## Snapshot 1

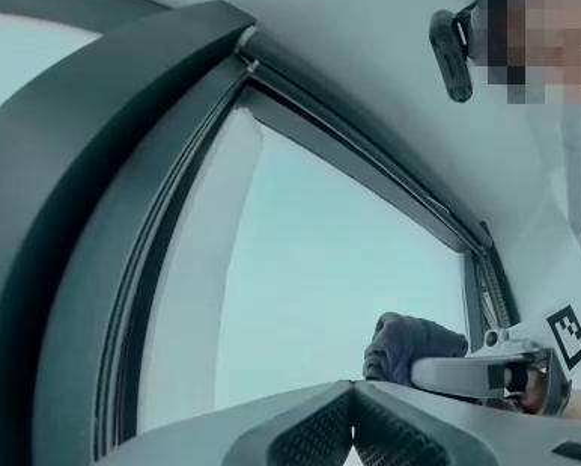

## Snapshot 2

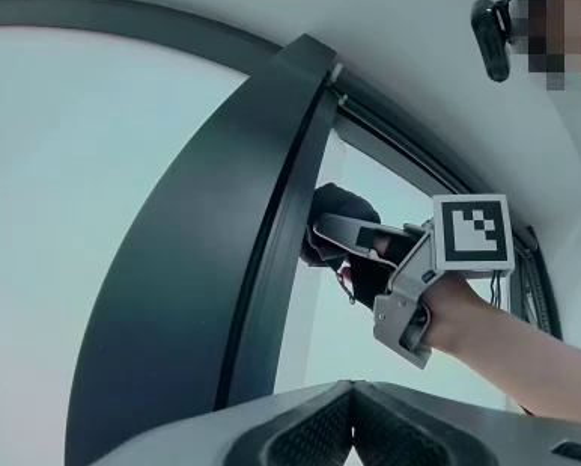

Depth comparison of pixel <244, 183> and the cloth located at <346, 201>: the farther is the cloth located at <346, 201>.
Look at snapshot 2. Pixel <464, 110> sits 39.1 cm from the camera.
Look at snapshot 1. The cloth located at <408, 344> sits 14.0 cm from the camera.
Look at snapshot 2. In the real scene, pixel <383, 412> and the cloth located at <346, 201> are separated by 21.1 cm, point to point.
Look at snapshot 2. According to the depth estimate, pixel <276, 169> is 20.0 cm from the camera.
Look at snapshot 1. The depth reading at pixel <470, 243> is 51.4 cm.
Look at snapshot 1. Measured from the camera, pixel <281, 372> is 25.9 cm away.
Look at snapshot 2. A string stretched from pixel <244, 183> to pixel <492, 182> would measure 67.3 cm.
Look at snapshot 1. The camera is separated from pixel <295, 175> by 38.7 cm.
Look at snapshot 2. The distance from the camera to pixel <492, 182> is 48.1 cm.
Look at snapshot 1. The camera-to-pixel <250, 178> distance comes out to 34.4 cm.
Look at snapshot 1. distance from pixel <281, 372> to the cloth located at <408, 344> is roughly 18.3 cm
